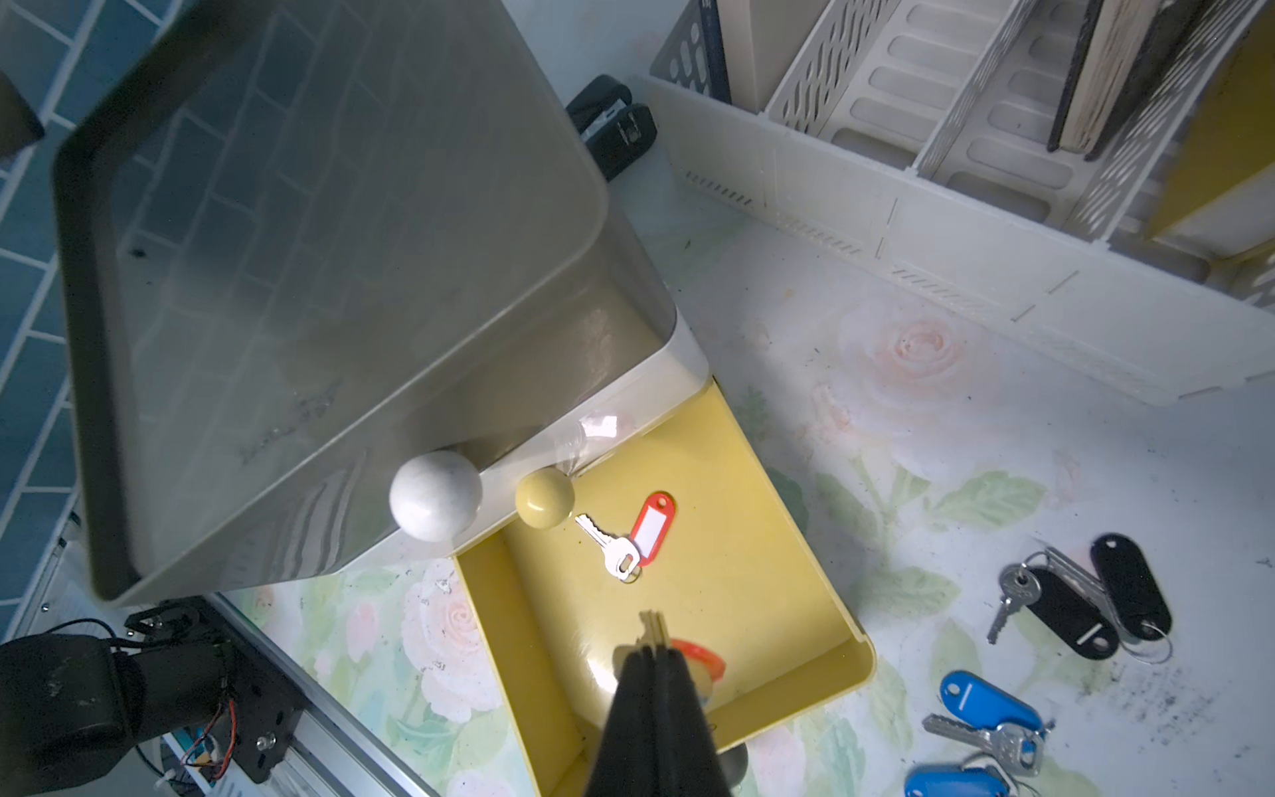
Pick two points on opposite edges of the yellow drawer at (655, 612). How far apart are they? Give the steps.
True size ≈ 20.0 cm
Edges: (507, 701), (796, 528)
Size in the image = √((796 − 507)² + (701 − 528)²) = 337 px
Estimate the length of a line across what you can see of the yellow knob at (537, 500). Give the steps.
True size ≈ 2.8 cm
Edges: (516, 508), (573, 488)
Size in the image = √((573 − 516)² + (508 − 488)²) = 60 px
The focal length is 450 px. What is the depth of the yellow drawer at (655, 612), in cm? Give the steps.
Depth = focal length × true size ÷ size in the image = 450 × 20.0 ÷ 337 = 26.7 cm
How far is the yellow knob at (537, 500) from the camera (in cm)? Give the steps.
Depth = focal length × true size ÷ size in the image = 450 × 2.8 ÷ 60 = 21.0 cm
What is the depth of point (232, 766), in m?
0.382
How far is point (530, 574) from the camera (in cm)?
32.5
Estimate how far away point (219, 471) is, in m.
0.139
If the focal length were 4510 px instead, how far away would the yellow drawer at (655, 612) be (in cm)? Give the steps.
Depth = focal length × true size ÷ size in the image = 4510 × 20.0 ÷ 337 = 267.7 cm
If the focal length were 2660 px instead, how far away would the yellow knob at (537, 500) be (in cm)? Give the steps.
Depth = focal length × true size ÷ size in the image = 2660 × 2.8 ÷ 60 = 124.1 cm
